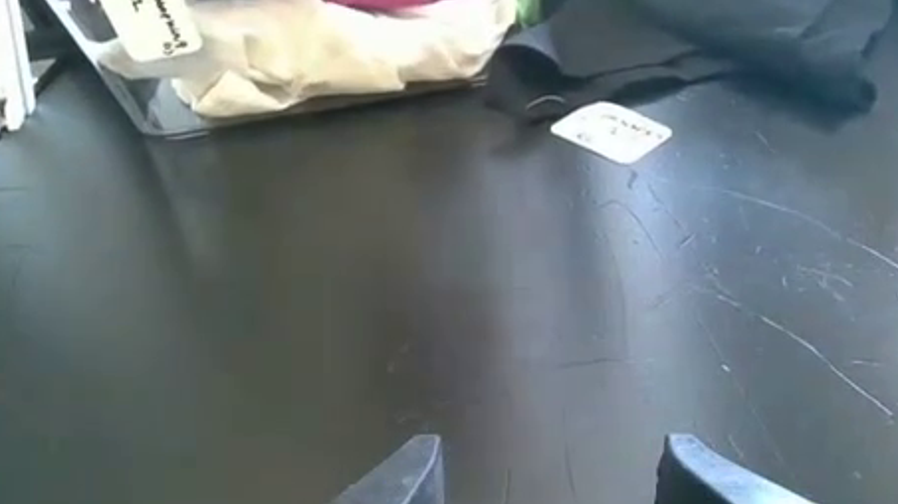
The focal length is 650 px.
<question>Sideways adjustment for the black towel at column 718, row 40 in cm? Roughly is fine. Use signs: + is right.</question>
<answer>11</answer>
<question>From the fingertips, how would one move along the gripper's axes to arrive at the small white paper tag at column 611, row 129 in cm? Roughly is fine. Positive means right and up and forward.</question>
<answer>[5, 5, 23]</answer>
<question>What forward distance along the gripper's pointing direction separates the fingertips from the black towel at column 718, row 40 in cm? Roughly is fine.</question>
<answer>27</answer>
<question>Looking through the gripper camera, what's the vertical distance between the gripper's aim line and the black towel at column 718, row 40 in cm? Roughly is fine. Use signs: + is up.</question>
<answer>9</answer>
